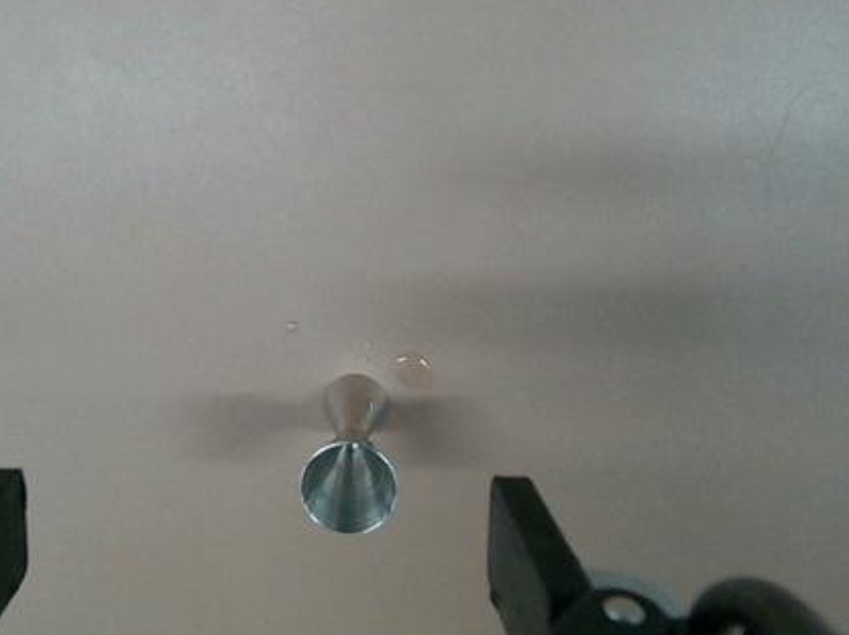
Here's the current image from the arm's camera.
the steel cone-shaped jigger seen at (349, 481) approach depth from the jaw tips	22.7 cm
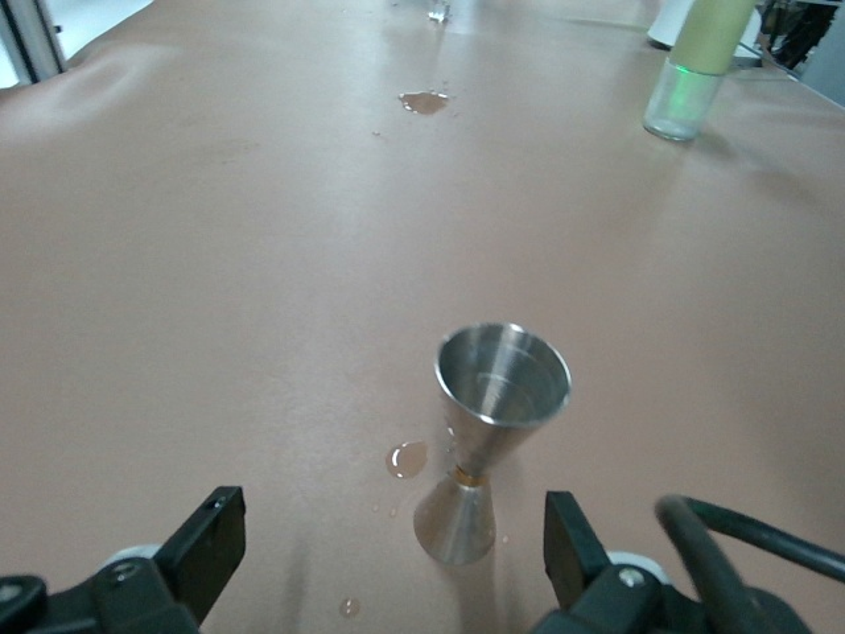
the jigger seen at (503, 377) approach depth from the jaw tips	3.8 cm
